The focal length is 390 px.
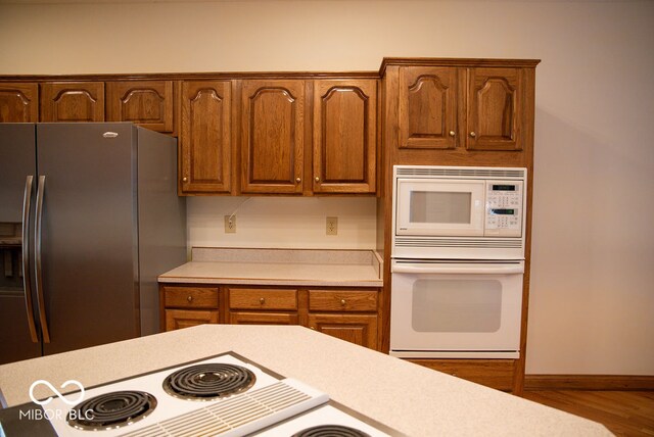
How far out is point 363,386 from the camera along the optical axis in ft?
2.81

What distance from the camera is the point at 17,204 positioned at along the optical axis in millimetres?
2076

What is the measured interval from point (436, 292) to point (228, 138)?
1626 mm

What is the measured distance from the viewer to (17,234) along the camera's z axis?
2102mm

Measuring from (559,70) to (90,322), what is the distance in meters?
3.39

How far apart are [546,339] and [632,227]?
1.00 m

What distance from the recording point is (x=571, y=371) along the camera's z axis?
2.81m

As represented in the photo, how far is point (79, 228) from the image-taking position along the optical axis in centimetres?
208

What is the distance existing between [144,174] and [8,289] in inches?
37.6

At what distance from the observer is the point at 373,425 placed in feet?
2.25

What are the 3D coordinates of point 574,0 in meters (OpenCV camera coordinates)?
(1.73, -1.53, 2.73)

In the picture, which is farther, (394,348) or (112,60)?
(112,60)

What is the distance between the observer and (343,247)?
2881mm

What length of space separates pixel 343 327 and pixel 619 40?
2.75 m

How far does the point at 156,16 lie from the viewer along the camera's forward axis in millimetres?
2871

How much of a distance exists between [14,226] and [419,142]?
2.26 meters

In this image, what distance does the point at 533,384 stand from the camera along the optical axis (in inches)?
110

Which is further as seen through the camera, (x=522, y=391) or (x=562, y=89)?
(x=562, y=89)

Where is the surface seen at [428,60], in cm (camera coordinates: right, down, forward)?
(58, -90, 221)

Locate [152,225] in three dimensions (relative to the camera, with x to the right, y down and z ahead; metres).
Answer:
(-1.04, 0.04, 2.32)
